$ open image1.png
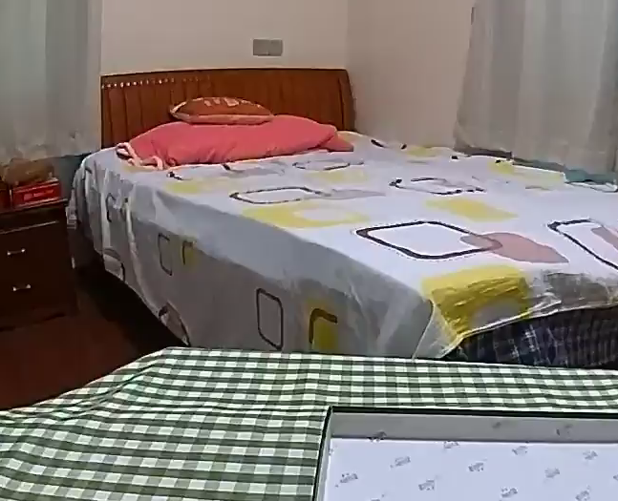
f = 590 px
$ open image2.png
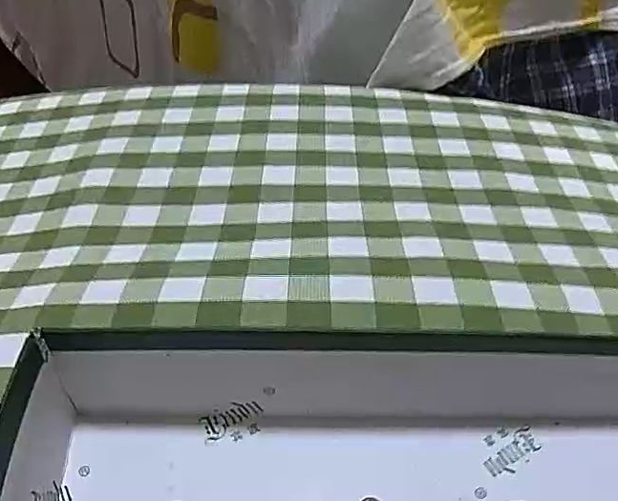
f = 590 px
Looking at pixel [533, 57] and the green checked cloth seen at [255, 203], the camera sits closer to the green checked cloth seen at [255, 203].
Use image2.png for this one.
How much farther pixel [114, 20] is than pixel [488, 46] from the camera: 265 mm.
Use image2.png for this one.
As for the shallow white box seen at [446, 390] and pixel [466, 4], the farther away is pixel [466, 4].
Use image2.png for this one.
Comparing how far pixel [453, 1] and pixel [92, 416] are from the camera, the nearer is pixel [92, 416].
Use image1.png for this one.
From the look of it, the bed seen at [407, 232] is 1133 mm from the camera.
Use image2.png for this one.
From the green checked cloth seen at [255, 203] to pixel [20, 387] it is 145 mm.
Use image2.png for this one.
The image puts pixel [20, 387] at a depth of 127 mm.
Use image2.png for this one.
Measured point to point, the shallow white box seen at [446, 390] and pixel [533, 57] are 362 mm apart.
